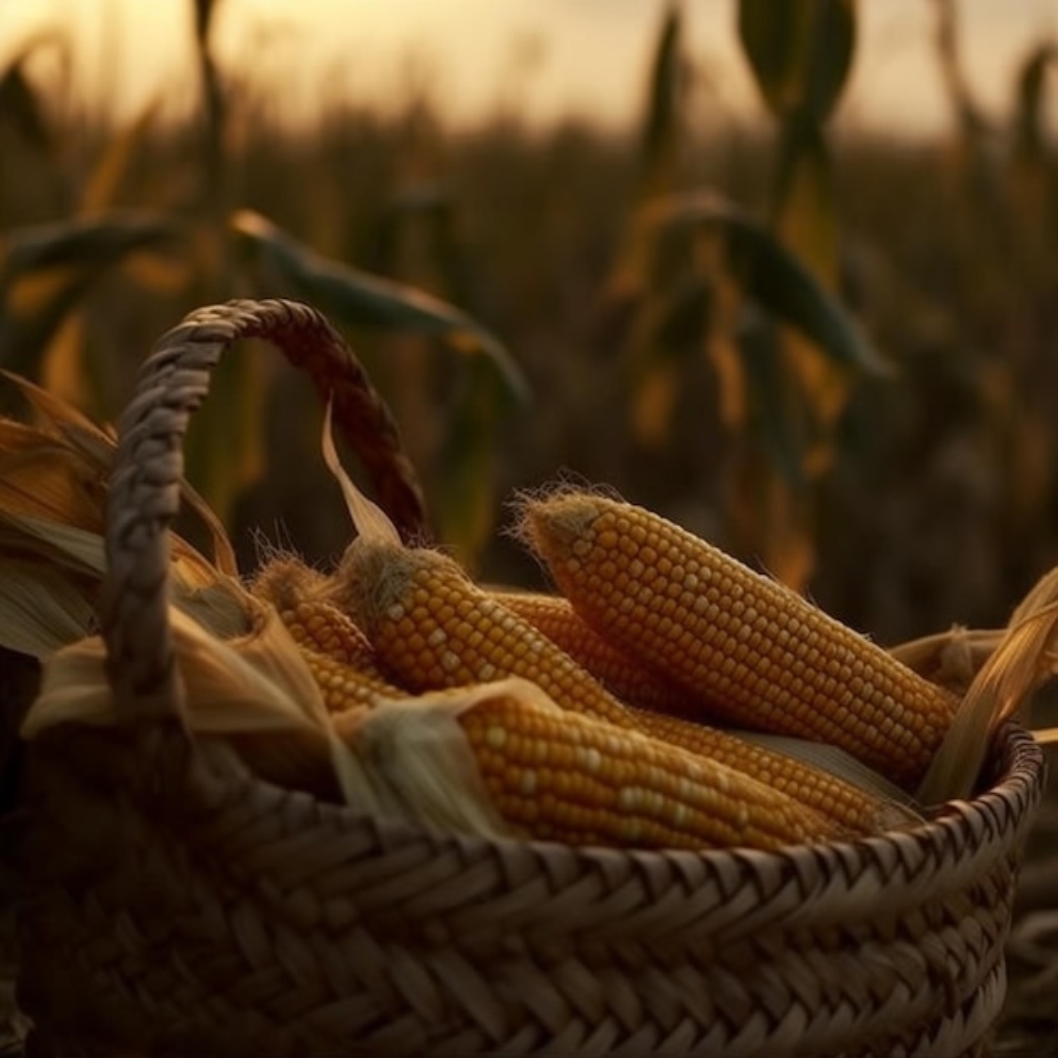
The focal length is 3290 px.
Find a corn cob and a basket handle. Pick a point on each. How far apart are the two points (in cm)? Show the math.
Corn cob: at (558, 776), depth ≈ 119.9 cm
Basket handle: at (166, 465), depth ≈ 114.7 cm
Difference in the image plane ≈ 17.7 cm
Depth difference = 119.9 - 114.7 = 5.2 cm
Straight-line distance = √(difference in the image plane² + depth difference²) = √(17.7² + 5.2²) = 18.4 cm
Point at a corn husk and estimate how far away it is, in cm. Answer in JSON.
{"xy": [218, 702], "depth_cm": 116.5}
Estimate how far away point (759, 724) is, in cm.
140.7
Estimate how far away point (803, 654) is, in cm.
138.7
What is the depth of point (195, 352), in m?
1.210
